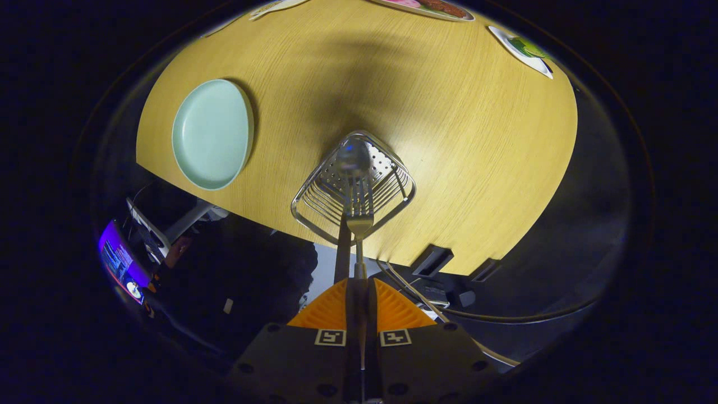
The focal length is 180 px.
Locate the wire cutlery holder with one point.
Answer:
(393, 194)

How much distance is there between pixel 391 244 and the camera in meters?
0.303

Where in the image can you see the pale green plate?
(212,133)

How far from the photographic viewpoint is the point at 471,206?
25.1 cm

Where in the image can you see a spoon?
(352, 156)

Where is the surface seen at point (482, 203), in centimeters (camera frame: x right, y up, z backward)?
(18.8, 1.1, -24.7)

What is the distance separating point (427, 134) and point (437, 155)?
34 millimetres

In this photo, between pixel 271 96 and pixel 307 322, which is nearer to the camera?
pixel 307 322

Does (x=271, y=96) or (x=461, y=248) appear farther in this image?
(x=461, y=248)

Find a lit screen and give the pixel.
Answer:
(120,263)

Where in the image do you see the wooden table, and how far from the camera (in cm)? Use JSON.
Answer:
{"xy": [460, 146], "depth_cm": 20.3}

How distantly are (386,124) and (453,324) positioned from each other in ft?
0.734

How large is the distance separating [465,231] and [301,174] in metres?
0.281

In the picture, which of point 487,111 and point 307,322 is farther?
point 487,111

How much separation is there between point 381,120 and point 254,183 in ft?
0.701

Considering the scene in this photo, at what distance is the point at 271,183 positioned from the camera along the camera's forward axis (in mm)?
249

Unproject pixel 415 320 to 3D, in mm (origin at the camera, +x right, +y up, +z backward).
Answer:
(29, -70, -80)

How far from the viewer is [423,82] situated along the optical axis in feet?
0.525

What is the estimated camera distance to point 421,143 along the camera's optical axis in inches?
8.14

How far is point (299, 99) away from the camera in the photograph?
0.179 meters

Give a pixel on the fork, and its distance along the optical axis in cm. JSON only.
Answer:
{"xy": [360, 220], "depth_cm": 16.6}

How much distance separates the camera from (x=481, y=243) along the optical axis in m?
0.294

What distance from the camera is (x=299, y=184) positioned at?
0.248 metres
